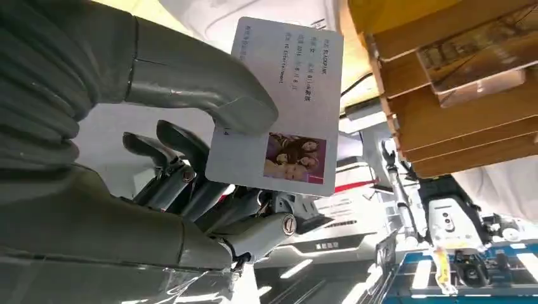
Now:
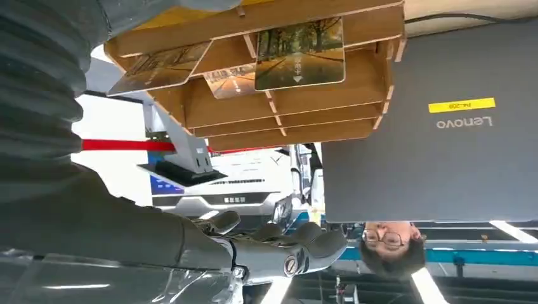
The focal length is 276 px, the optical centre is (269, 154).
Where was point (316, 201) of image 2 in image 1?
[438, 238]
